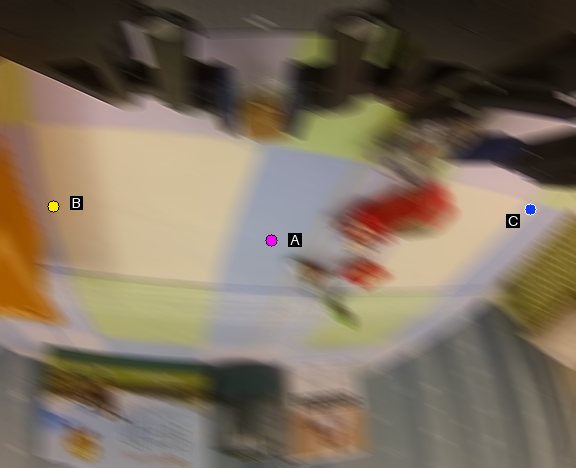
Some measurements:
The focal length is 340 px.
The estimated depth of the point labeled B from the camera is 20.9 centimetres.
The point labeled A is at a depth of 27.7 centimetres.
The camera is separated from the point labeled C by 30.4 centimetres.
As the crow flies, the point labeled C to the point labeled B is 45.7 centimetres.
